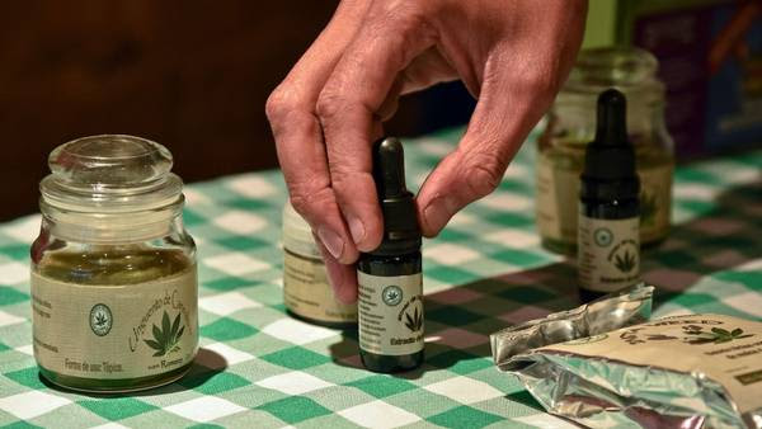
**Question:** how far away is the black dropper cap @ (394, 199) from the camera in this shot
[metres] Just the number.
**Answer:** 0.752

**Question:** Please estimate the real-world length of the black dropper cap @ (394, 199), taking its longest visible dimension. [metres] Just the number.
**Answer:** 0.043

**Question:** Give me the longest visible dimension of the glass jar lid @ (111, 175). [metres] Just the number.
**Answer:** 0.050

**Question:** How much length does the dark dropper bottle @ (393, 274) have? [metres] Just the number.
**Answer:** 0.085

